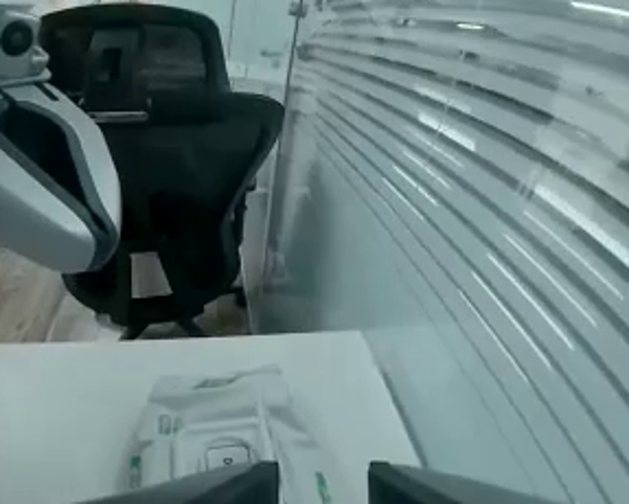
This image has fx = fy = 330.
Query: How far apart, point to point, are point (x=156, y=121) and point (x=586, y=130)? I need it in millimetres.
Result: ~518 millimetres.
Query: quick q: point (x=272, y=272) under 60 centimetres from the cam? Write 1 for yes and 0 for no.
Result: 0
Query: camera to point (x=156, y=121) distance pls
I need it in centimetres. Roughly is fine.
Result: ~47 centimetres.
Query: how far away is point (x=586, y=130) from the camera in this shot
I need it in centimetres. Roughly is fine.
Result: ~16 centimetres.
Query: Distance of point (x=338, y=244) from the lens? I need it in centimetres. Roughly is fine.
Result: ~53 centimetres.
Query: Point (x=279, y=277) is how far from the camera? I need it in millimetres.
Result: ~955 millimetres.
